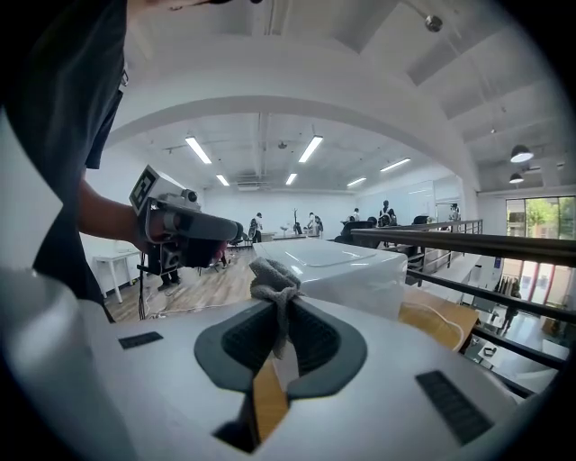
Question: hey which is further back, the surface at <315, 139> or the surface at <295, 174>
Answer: surface at <295, 174>

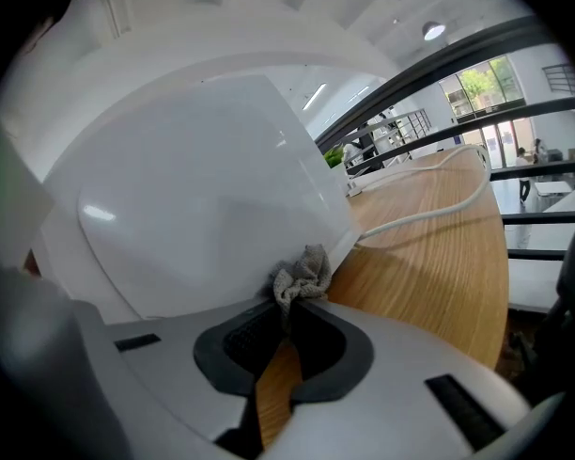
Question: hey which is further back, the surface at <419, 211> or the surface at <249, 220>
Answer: surface at <419, 211>

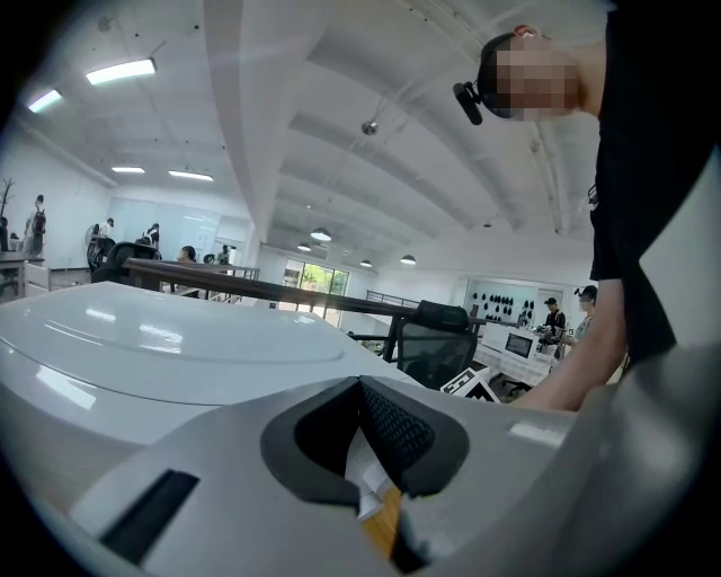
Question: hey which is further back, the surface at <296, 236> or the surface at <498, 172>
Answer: surface at <296, 236>

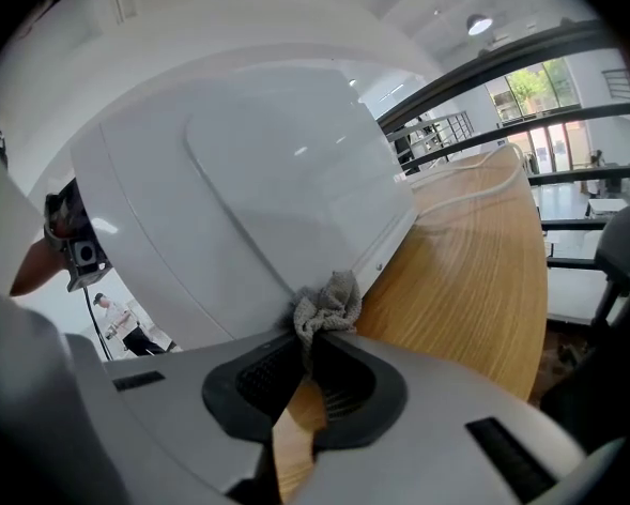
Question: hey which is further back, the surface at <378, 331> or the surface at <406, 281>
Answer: surface at <406, 281>

